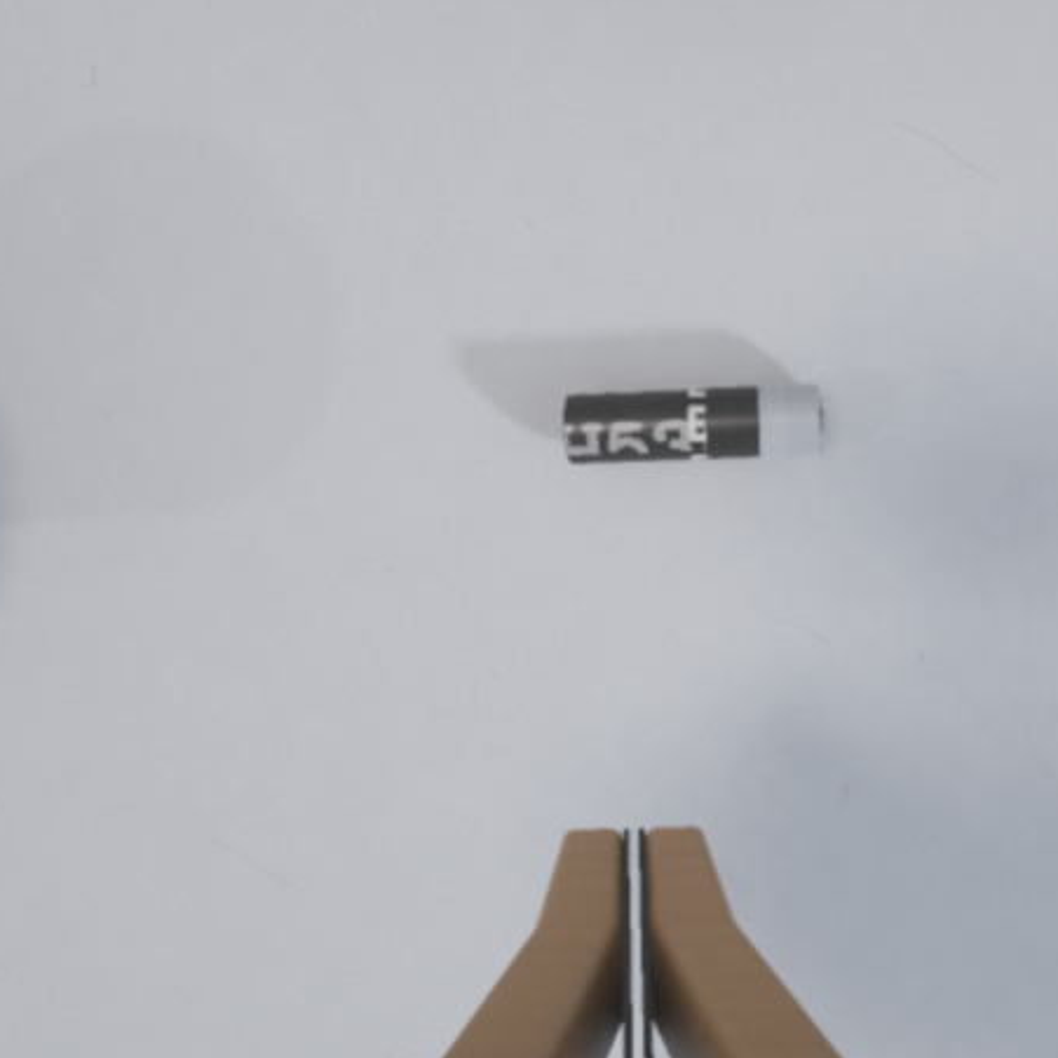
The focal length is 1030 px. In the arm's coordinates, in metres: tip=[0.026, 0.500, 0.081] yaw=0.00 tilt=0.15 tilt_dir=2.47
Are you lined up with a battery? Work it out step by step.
Battery: pixel (693, 423)
Going straight down, the gripper lands at: (689, 616)
Gap right in the picture ≈ 0.002 m
Gap up in the picture ≈ 0.043 m
Picture right, in the arm's axes = (cos(yaw), sin(yaw)) = (cos(0.00), sin(0.00)) = (1.000, 0.000)
Picture up, in the arm's axes = (-sin(yaw), cos(yaw)) = (0.000, 1.000)
Move = gap right * picture right + gap up * picture up = 0.002 * (1.000, 0.000) + 0.043 * (0.000, 1.000) = (0.002, 0.043) m
Goal = tip + move = (0.026, 0.500) + (0.002, 0.043) = (0.028, 0.543) m
Distance to move = sqrt(0.002^2 + 0.043^2) = 0.043 m
Lined up (within 0.02 m)? 0.043 >= 0.02, so no
